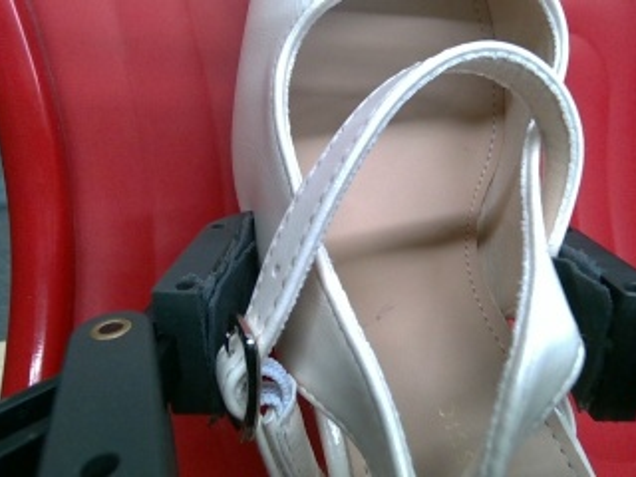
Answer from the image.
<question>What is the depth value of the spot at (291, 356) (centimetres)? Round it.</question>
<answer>8 centimetres</answer>
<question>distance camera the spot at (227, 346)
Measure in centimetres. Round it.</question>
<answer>8 centimetres</answer>
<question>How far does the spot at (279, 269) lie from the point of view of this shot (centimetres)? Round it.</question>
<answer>7 centimetres</answer>
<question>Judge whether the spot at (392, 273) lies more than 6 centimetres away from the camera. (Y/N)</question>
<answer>Y</answer>
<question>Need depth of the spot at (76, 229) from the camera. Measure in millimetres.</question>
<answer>113 millimetres</answer>
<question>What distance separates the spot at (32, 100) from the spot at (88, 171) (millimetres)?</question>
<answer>20 millimetres</answer>
